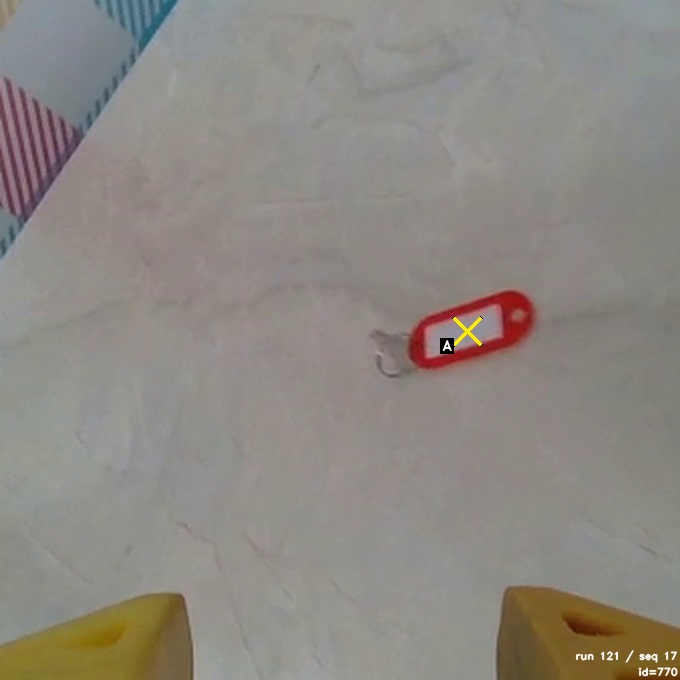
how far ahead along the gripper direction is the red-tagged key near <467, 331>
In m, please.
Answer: ~0.185 metres.
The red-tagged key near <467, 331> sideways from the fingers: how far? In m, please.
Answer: Right: 0.047 metres.
